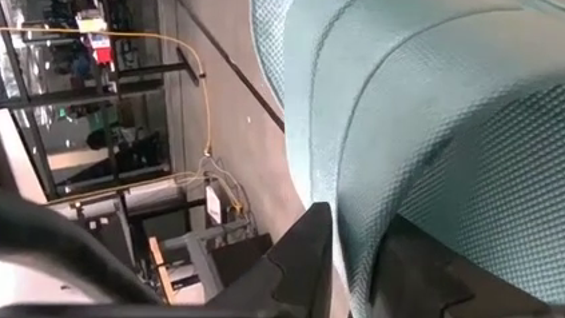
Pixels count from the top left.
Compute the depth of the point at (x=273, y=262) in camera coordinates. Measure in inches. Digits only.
2.8

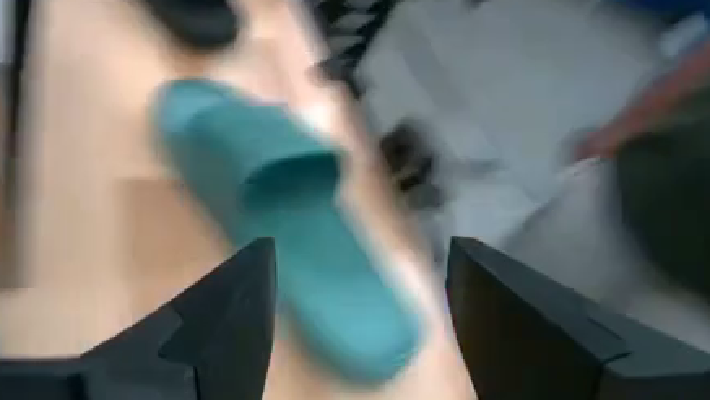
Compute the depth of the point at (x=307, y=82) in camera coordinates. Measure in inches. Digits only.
21.5

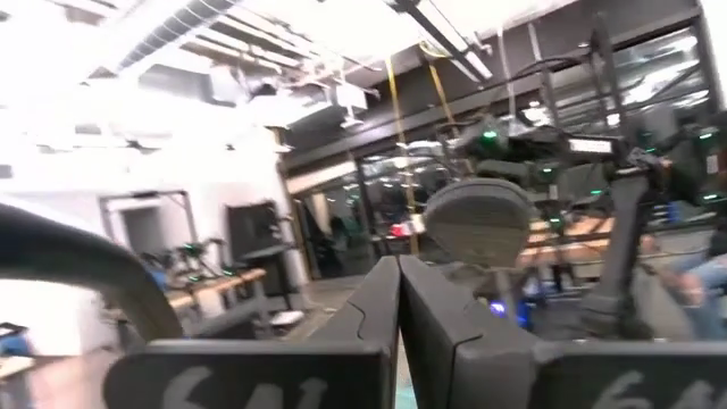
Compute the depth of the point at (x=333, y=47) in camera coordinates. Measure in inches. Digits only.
171.1

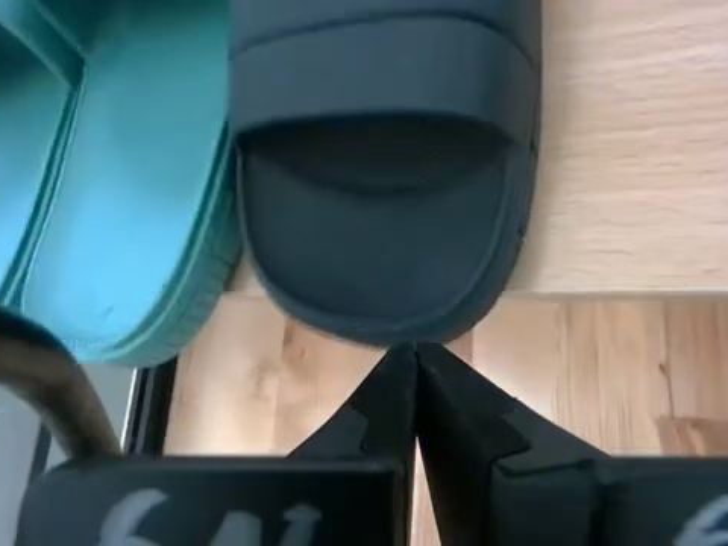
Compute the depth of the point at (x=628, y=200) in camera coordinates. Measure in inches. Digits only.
5.3

